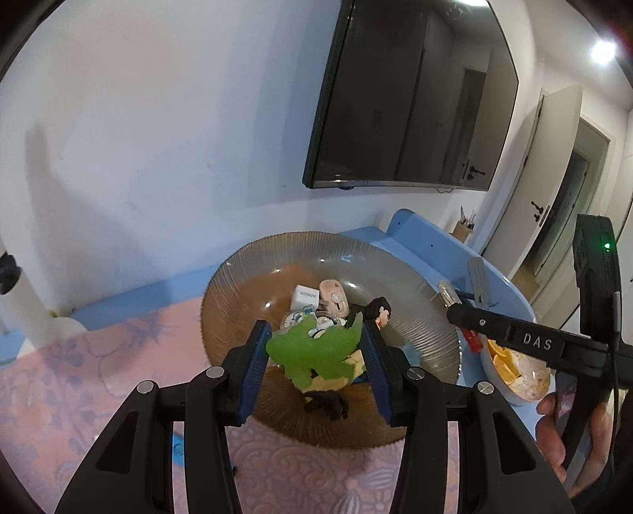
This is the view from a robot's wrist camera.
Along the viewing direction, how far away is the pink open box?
I can't find the pink open box in this picture.
Find the dark-haired figurine. Give the pixel, then the depth in meters.
x=381, y=308, 0.284 m
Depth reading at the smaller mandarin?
The camera can't see the smaller mandarin from here.
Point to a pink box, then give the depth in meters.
This photo doesn't show any pink box.
